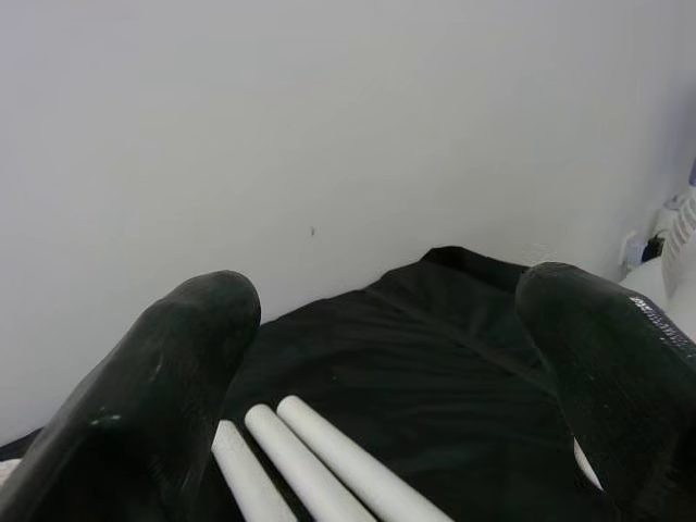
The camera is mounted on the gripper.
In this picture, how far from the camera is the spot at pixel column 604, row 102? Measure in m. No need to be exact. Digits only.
0.89
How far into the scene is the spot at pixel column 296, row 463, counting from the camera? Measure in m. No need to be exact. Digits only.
0.34
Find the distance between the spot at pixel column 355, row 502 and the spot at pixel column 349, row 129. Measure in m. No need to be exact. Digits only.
0.40
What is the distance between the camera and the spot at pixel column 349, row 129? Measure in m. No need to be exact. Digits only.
0.54
